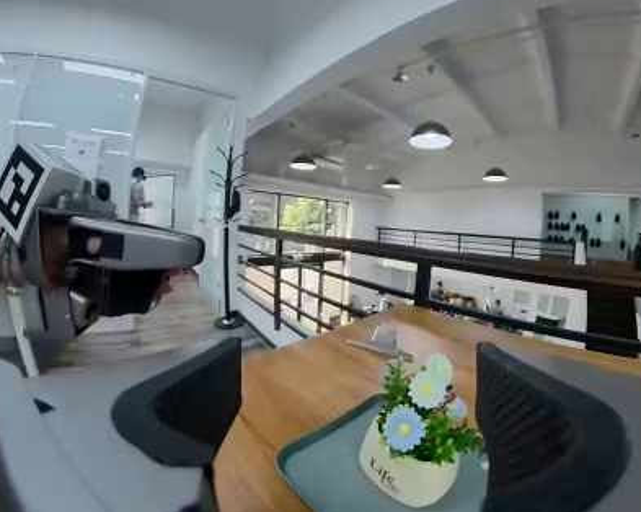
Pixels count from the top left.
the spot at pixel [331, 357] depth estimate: 57.9 cm.
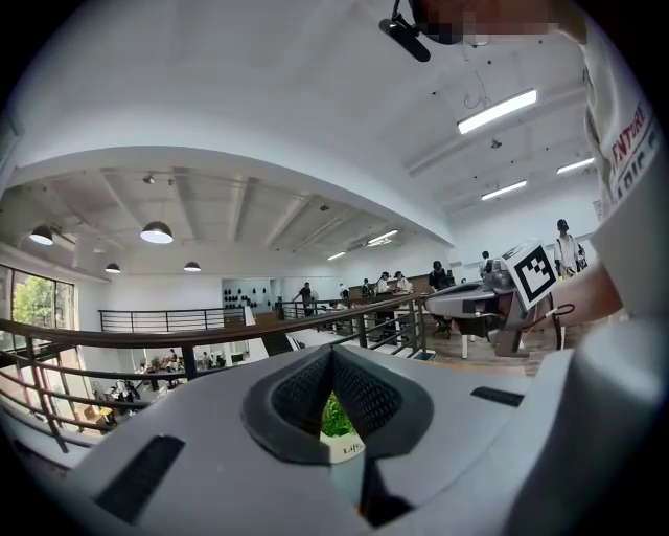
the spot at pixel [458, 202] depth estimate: 384.4 cm.
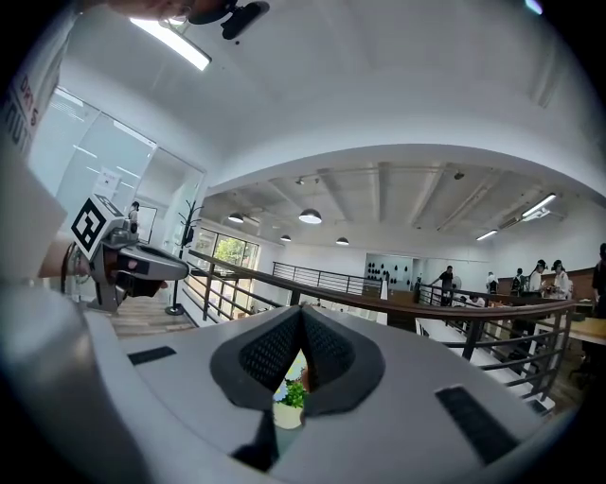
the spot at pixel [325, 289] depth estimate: 98.4 cm.
